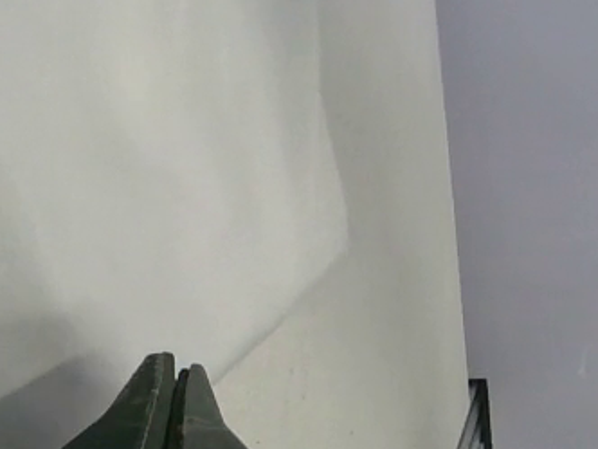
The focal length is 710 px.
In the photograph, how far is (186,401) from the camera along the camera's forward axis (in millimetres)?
110

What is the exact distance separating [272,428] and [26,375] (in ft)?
0.483

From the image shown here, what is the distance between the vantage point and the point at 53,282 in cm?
13.9

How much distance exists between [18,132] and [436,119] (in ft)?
1.740

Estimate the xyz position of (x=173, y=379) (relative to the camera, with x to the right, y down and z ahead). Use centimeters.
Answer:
(-2.3, 2.8, 12.6)

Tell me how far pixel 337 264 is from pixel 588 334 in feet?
1.602

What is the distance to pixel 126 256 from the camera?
0.165 m

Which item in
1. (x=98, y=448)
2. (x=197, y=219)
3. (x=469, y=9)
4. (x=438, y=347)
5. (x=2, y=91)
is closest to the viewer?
(x=98, y=448)

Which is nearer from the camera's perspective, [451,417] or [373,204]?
[373,204]

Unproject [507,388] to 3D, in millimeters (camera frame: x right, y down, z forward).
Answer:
(222, 177, 784)

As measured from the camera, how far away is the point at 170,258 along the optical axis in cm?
18.3

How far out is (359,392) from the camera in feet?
1.209

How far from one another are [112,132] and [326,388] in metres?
0.194

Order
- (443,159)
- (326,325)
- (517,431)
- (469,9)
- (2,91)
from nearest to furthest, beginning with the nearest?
(2,91) → (326,325) → (443,159) → (469,9) → (517,431)

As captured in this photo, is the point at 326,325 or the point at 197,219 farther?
the point at 326,325

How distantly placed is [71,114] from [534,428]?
741mm

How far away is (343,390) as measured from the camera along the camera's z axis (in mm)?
346

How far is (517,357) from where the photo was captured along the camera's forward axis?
77.4 cm

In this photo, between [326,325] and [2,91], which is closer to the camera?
[2,91]

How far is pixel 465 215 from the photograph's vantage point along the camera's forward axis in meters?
0.758

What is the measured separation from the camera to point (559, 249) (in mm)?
738

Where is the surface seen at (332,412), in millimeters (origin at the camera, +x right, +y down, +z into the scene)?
(15, 87, 329)

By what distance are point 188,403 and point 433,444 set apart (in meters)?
0.469
